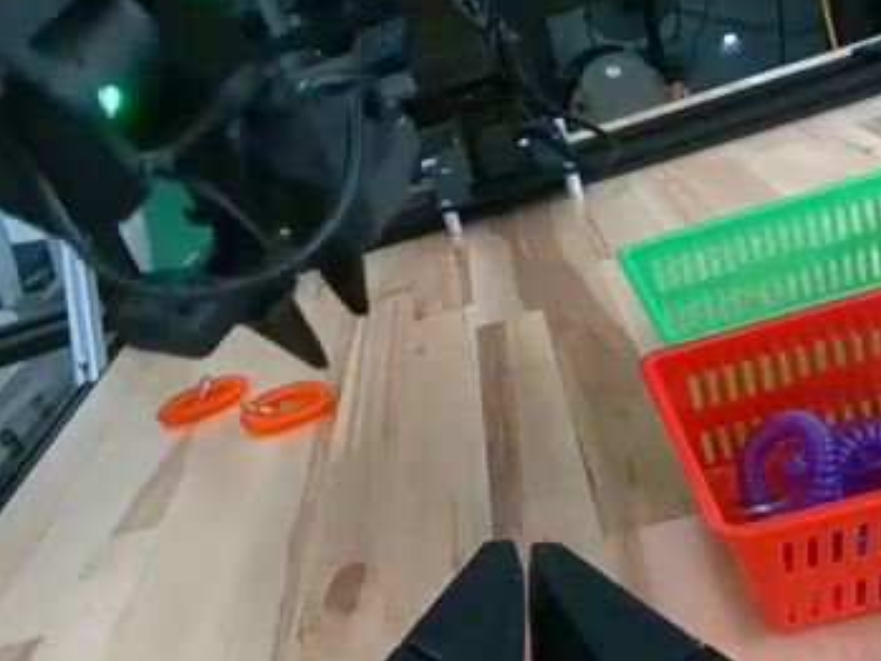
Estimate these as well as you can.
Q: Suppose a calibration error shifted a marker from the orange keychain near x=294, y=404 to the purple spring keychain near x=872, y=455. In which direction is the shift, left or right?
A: right
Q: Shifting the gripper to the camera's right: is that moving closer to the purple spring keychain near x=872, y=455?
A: yes
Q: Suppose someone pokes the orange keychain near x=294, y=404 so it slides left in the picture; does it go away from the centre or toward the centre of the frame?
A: away from the centre
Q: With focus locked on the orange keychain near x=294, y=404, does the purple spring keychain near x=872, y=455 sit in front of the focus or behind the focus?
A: in front of the focus
